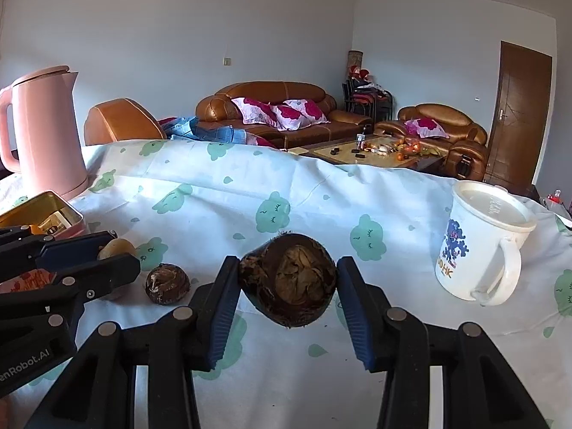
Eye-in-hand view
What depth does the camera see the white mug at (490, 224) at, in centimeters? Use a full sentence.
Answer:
The white mug at (490, 224) is at a depth of 16.7 cm.
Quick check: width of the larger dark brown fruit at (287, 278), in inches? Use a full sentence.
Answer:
For the larger dark brown fruit at (287, 278), the width is 1.5 in.
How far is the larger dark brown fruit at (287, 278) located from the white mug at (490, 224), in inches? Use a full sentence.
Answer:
distance from the larger dark brown fruit at (287, 278) to the white mug at (490, 224) is roughly 7.0 in
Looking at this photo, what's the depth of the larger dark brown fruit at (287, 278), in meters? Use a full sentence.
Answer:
The larger dark brown fruit at (287, 278) has a depth from the camera of 0.105 m.
